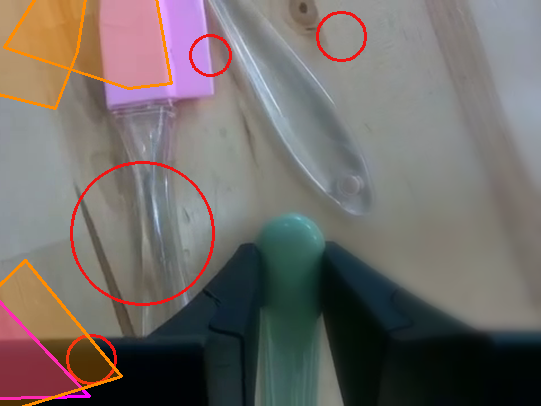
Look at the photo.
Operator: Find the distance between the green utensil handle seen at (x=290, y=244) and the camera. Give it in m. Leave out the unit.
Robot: 0.097
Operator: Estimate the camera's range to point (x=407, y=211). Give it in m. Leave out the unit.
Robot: 0.109
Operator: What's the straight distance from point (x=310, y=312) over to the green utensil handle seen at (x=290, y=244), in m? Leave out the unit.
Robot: 0.020
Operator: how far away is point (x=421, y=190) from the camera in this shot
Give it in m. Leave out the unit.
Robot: 0.109
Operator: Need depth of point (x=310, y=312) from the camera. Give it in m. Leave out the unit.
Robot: 0.100
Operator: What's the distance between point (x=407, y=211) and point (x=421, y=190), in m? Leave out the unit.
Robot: 0.008
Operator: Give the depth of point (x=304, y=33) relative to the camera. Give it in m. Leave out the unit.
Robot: 0.107
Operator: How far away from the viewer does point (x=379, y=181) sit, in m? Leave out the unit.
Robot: 0.108
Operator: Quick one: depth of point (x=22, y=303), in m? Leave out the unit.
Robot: 0.108
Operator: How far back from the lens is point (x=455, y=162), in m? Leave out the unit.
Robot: 0.109
